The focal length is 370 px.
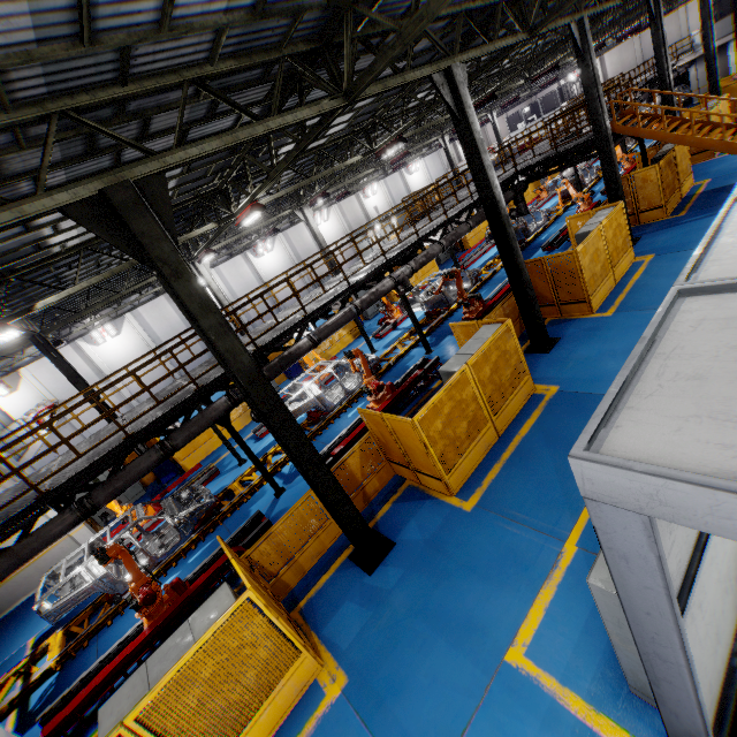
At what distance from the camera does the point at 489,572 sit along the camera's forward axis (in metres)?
6.45

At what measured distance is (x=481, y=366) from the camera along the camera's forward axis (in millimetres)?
8742

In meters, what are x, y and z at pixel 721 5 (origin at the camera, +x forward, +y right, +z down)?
(35.47, 33.97, -34.97)

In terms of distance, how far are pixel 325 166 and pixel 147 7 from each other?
60.6ft

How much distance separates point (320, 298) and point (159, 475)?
10950 mm

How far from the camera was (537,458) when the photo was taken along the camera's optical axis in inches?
317

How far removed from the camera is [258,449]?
50.3ft

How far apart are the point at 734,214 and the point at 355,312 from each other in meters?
9.74

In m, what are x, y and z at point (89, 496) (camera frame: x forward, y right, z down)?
(8.48, -6.43, 2.96)

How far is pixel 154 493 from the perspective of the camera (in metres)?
16.6

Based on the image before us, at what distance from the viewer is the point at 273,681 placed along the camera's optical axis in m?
6.03

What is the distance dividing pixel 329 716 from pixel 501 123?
221ft

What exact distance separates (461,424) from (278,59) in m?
7.89

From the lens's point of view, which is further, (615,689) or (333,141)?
(333,141)

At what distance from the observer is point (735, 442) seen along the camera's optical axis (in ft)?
5.75

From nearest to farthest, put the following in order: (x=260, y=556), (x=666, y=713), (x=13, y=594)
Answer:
1. (x=666, y=713)
2. (x=260, y=556)
3. (x=13, y=594)

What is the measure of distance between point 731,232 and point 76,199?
7411 millimetres

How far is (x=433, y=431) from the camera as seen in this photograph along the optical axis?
7.87 meters

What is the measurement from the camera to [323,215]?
4091 centimetres

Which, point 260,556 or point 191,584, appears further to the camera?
point 191,584

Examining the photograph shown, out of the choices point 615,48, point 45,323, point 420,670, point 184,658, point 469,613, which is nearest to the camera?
point 184,658

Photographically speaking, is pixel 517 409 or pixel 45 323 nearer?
pixel 517 409

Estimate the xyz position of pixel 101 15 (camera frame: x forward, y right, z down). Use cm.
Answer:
(399, -288, -382)
